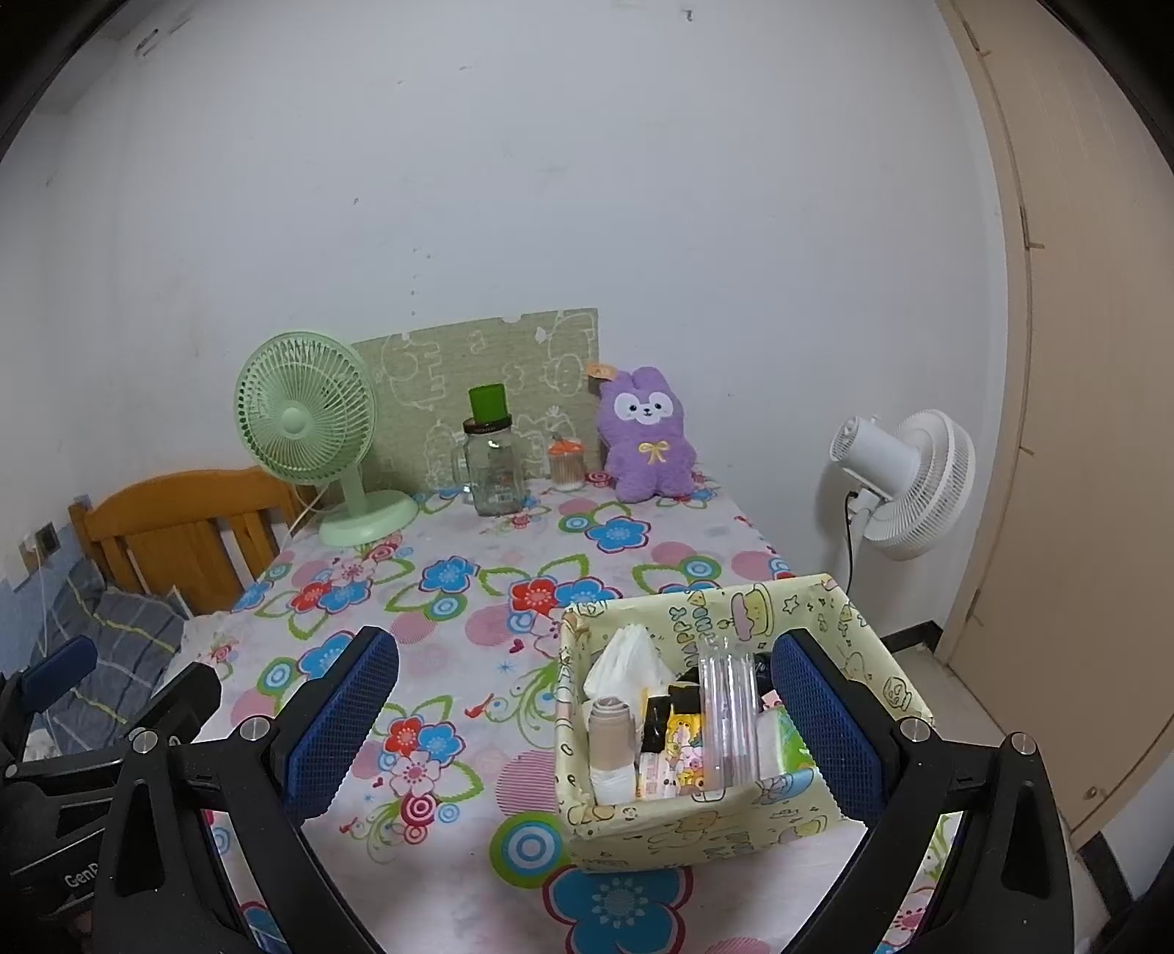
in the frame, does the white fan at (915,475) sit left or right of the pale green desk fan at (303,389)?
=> right
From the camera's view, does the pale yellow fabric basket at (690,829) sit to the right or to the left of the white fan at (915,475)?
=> left
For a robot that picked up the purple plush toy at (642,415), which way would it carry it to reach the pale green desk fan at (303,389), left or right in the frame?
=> left
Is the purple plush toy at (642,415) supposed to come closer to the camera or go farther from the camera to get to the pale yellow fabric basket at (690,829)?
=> closer
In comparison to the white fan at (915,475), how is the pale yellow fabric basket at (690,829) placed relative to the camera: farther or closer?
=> closer
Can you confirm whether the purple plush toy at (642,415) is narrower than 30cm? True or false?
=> true
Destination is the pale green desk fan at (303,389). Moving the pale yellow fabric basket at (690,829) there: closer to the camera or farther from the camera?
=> farther
